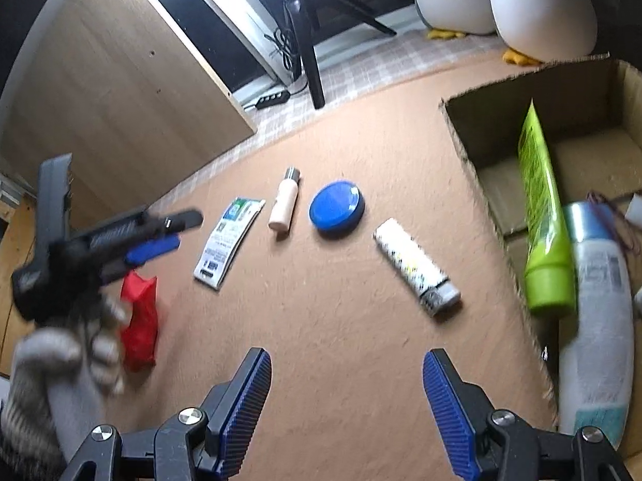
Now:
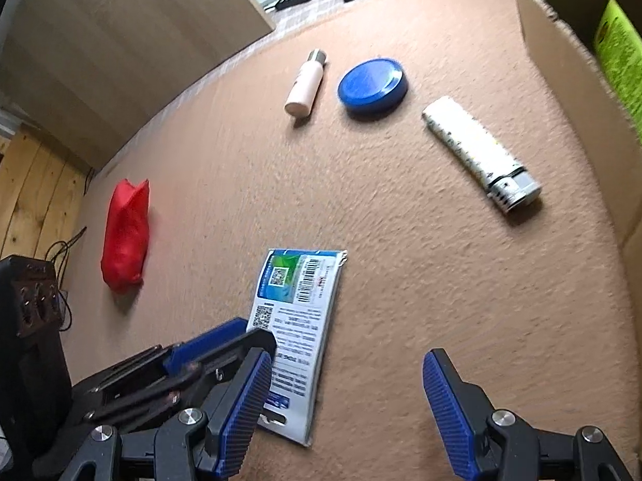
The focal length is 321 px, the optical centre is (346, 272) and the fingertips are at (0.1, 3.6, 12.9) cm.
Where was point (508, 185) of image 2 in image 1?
[434, 294]
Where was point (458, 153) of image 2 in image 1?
[399, 269]
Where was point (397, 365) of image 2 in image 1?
[359, 428]
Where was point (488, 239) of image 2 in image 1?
[420, 335]
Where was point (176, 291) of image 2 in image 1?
[186, 373]
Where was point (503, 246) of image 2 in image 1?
[432, 340]
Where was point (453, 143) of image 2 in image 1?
[396, 261]
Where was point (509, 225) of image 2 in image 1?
[436, 323]
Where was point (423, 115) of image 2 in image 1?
[374, 237]
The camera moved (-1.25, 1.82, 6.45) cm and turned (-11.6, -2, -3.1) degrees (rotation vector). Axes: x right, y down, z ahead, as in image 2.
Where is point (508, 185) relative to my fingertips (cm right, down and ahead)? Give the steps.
Match in image 1: (434, 294)
Lens distortion: too large to triangulate
Depth ~ 13.3 cm
Right of the camera ~ 7.6 cm
Down from the camera ~ -4.1 cm
From the fingertips = (right, down, depth) - fingertips = (7.6, -4.1, 13.3) - (0.1, 3.6, 12.9) = (7.5, -7.7, 0.4) cm
If I closed now, would that point be between the fingertips? no
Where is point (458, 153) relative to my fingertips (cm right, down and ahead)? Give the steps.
Match in image 1: (399, 269)
Lens distortion: too large to triangulate
Depth ~ 15.3 cm
Right of the camera ~ 5.9 cm
Down from the camera ~ -6.3 cm
From the fingertips = (right, down, depth) - fingertips = (5.9, -6.3, 15.3) - (0.1, 3.6, 12.9) = (5.8, -9.9, 2.4) cm
If I closed now, would that point be between the fingertips? no
